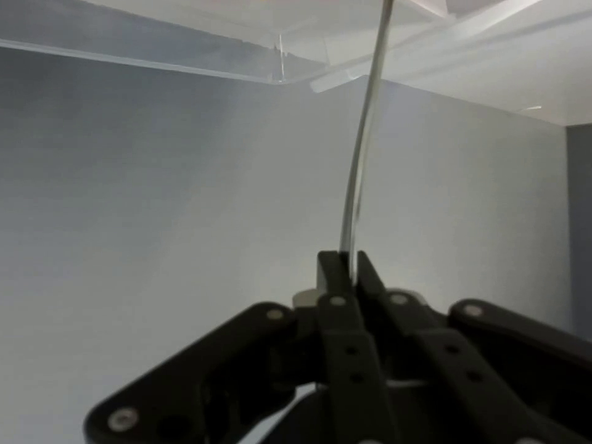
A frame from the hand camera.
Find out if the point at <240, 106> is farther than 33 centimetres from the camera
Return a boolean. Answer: true
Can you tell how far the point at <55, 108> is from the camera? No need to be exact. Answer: 44 centimetres
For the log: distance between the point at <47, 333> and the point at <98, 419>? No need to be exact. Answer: 41 centimetres
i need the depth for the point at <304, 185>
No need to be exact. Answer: 74 centimetres
